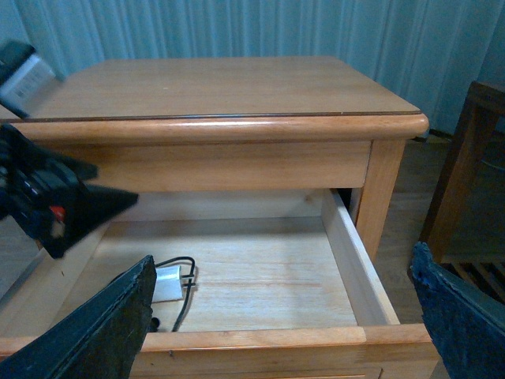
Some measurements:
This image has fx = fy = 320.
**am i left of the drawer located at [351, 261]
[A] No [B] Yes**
B

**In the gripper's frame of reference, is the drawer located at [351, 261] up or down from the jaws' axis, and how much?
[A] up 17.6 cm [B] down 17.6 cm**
B

